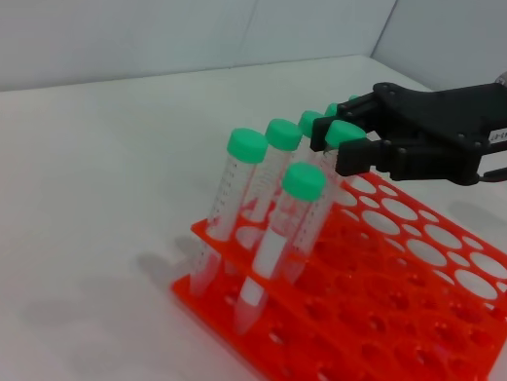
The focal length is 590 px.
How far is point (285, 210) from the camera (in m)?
0.315
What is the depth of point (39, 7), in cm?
49.7
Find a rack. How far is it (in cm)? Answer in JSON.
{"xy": [412, 302], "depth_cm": 36.1}
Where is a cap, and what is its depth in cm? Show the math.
Location: (345, 133)
Edge pixels: (325, 139), (356, 126)
Apparent span = sqrt((356 - 325)^2 + (139 - 126)^2) = 34 px
Physical span: about 1.9 cm
Distance = focal length * physical span / apparent span = 590 * 1.9 / 34 = 33.0 cm
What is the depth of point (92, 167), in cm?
46.5
